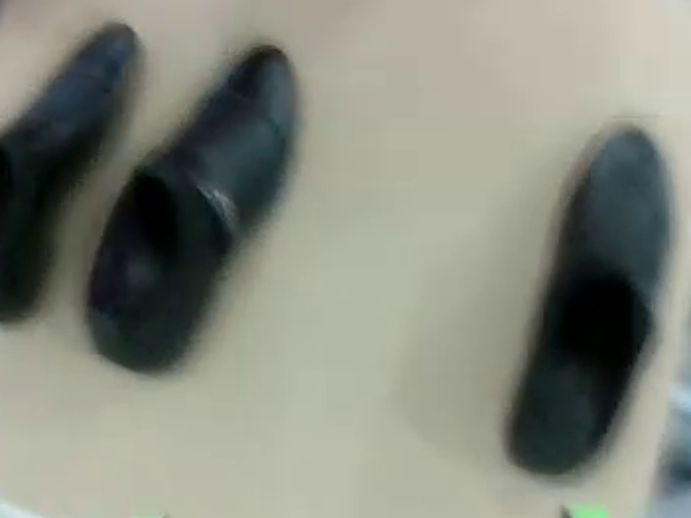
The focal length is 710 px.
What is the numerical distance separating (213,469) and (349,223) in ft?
0.668

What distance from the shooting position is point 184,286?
0.445 m

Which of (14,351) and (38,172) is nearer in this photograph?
(38,172)

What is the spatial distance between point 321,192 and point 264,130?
0.064 m

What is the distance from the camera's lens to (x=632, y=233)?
1.441 feet

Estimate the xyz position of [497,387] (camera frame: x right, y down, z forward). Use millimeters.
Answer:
(105, 88, 481)

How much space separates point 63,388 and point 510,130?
1.299 ft

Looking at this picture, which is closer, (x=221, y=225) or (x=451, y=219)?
(x=221, y=225)

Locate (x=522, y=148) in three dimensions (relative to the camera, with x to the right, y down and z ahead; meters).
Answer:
(0.136, -0.086, 0.536)

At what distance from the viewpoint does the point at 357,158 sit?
0.546 meters

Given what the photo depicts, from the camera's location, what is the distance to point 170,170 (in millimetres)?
448

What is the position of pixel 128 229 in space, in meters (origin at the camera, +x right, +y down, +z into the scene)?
(-0.141, -0.021, 0.454)

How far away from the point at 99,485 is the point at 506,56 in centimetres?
46.2

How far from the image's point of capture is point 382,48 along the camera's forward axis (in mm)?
576

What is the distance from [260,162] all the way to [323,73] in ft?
0.378

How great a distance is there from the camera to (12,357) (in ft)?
1.707

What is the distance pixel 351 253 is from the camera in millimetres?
522

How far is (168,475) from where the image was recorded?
0.482 m

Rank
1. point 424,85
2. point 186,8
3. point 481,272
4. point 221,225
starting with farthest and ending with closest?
point 186,8 > point 424,85 > point 481,272 > point 221,225

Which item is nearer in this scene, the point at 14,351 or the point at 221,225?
the point at 221,225

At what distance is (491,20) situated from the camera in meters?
0.576

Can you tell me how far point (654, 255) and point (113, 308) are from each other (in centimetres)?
35.1

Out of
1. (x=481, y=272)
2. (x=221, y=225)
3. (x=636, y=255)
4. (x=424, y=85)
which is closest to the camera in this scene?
(x=636, y=255)
